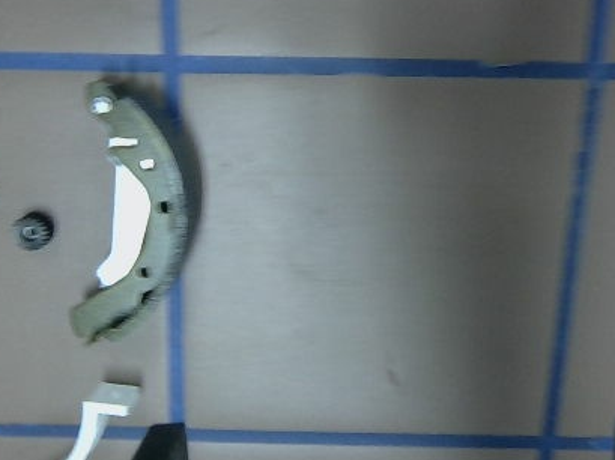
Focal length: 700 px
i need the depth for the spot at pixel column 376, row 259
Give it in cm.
44.9 centimeters
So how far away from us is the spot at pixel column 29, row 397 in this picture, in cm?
49.1 centimeters
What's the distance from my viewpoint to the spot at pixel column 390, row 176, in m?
0.434 meters
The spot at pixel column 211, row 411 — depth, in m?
0.486 meters
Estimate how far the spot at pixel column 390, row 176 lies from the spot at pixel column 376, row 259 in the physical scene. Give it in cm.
5.5 centimeters
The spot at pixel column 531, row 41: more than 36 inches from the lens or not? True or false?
False
